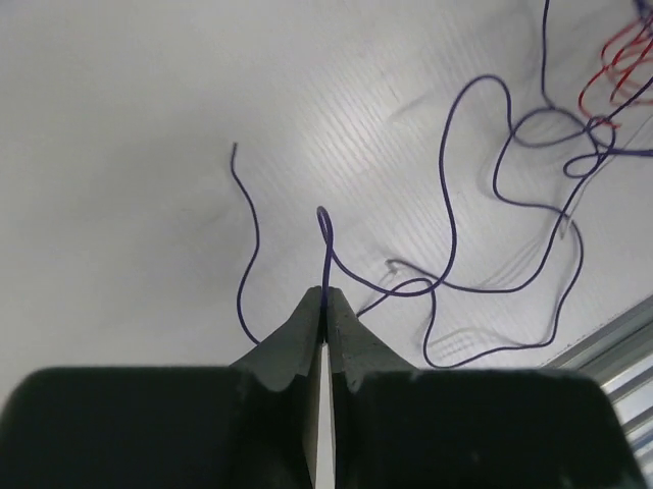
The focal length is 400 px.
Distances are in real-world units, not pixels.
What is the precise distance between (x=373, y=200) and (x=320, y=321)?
134 millimetres

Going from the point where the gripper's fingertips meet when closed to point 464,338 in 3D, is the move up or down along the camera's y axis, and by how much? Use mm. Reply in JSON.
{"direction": "down", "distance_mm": 37}

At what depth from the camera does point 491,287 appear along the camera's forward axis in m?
0.25

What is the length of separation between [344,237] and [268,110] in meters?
0.08

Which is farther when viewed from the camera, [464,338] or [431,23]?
[464,338]

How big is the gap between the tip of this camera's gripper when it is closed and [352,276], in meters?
0.09

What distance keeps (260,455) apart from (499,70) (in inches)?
9.51

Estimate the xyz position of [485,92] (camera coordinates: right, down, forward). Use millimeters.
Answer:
(94, -92, 221)

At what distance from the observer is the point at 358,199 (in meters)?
0.23

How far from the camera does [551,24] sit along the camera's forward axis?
215 millimetres

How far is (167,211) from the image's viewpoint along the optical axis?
0.23 m

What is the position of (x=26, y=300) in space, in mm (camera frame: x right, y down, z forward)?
(-167, 26, 229)

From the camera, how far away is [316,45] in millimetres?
210

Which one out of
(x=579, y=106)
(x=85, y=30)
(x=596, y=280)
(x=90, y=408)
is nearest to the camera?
(x=90, y=408)

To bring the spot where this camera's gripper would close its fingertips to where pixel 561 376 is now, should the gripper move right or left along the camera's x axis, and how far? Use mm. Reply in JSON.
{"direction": "right", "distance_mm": 22}

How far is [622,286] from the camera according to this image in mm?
258

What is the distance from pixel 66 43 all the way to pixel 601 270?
0.34 metres

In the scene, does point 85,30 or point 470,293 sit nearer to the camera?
point 85,30

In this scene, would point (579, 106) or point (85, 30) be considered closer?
point (85, 30)

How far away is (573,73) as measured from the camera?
8.73 inches

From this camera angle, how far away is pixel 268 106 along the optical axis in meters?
0.22

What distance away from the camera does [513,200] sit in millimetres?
237

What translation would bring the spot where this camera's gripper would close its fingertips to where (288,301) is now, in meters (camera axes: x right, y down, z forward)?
(-0.017, 0.011, 0.092)

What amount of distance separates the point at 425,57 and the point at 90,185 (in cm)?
19.6

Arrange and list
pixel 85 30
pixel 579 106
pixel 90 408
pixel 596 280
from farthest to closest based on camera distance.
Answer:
pixel 596 280
pixel 579 106
pixel 85 30
pixel 90 408

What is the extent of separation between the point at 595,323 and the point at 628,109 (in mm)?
136

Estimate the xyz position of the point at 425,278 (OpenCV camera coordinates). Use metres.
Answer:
(0.066, 0.015, 0.244)
